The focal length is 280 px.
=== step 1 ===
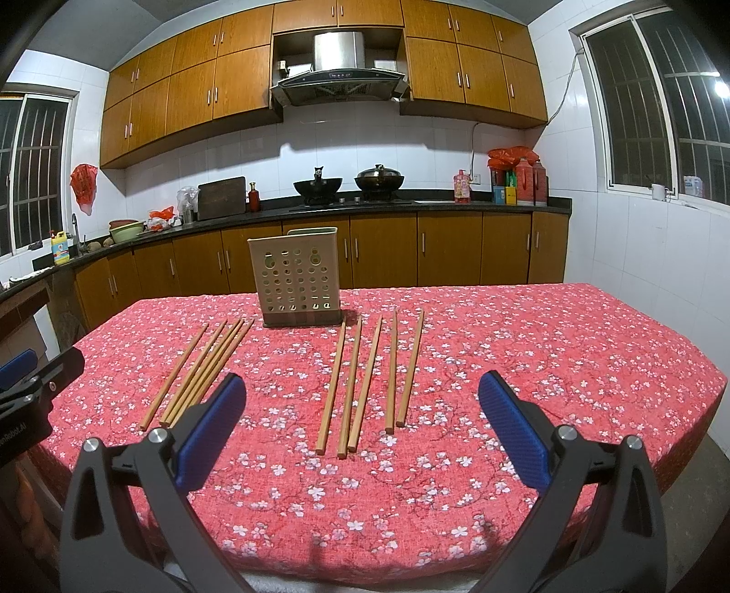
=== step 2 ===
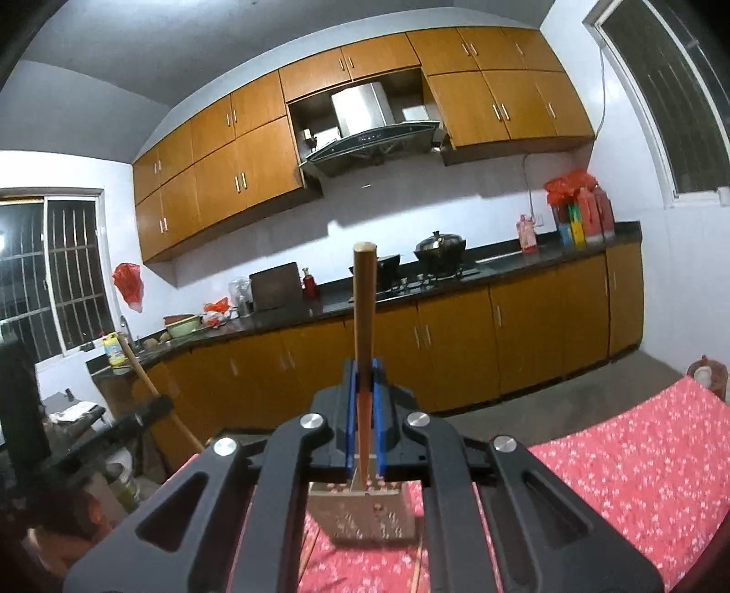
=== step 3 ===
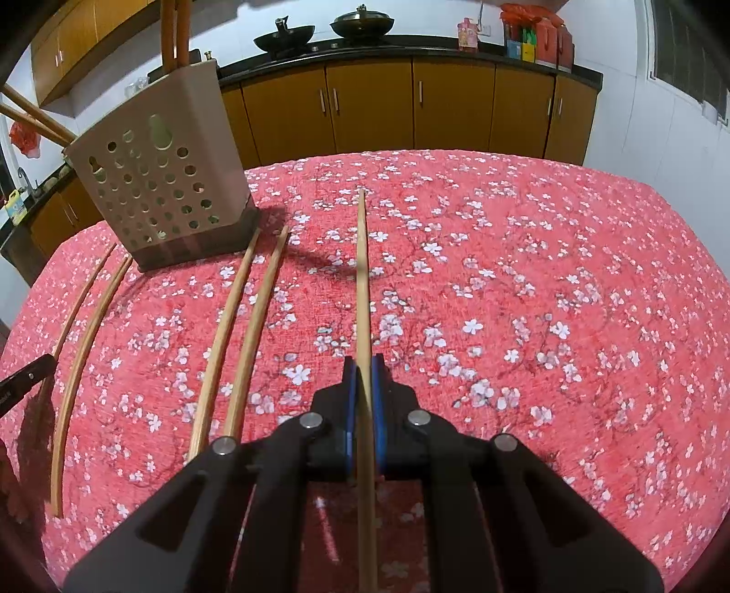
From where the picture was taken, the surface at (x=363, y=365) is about 127 mm away.
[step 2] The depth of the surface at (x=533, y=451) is 366 mm.
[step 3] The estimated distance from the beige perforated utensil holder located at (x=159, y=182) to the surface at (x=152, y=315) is 98 mm.
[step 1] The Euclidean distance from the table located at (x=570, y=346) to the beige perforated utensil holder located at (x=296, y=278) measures 420 mm.
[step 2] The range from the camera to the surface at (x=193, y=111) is 1616 mm.
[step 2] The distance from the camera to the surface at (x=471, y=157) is 1623 mm.
